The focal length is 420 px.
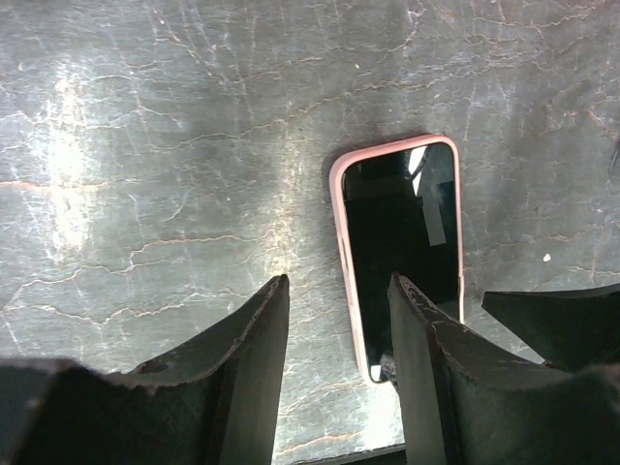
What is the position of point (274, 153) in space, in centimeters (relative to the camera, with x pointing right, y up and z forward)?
(-1.7, 3.9, 21.1)

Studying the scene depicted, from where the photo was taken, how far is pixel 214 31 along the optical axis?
186 mm

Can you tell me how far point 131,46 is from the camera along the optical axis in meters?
0.179

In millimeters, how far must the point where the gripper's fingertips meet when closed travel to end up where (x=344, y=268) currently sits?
89

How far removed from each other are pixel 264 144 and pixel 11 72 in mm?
103

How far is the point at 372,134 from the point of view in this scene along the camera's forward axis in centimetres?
22.3

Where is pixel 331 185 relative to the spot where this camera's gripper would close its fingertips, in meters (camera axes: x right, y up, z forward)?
(0.001, 0.044, 0.073)

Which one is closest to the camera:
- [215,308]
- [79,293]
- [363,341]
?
[79,293]

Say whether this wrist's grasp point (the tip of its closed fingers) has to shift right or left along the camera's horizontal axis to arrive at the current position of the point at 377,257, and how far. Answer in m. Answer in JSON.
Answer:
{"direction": "right", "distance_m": 0.028}

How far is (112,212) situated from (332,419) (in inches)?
7.47

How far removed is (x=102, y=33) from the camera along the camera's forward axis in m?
0.175

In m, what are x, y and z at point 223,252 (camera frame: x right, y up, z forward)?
(-0.044, -0.010, 0.220)

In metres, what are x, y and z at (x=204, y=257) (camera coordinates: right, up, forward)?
(-0.053, -0.013, 0.218)

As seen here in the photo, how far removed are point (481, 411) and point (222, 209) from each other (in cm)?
17.7

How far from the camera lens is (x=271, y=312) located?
0.111m

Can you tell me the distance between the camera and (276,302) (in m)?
0.119

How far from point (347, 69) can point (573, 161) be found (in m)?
0.177

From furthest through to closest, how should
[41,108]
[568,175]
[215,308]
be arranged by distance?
[568,175]
[215,308]
[41,108]

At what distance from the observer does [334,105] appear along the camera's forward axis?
212 mm

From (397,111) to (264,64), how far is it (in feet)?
0.244

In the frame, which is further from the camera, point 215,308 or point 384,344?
point 384,344

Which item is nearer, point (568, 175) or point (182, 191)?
point (182, 191)

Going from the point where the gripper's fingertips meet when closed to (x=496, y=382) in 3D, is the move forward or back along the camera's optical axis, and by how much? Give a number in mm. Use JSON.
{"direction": "back", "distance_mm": 92}

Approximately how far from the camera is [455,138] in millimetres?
239

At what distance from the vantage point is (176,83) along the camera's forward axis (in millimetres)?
189

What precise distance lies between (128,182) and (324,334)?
5.42 inches
